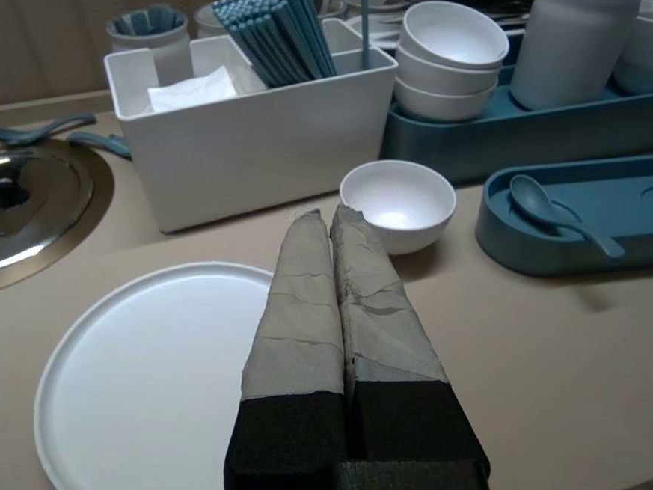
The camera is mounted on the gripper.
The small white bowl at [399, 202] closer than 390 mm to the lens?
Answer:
no
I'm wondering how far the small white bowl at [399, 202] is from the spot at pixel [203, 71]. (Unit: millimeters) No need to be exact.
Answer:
287 mm
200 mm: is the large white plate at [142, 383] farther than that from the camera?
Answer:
yes
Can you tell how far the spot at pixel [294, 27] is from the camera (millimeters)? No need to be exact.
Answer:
439 mm
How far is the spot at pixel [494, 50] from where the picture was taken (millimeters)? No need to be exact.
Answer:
534 mm
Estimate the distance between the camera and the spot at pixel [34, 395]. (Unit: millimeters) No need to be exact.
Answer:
380 mm
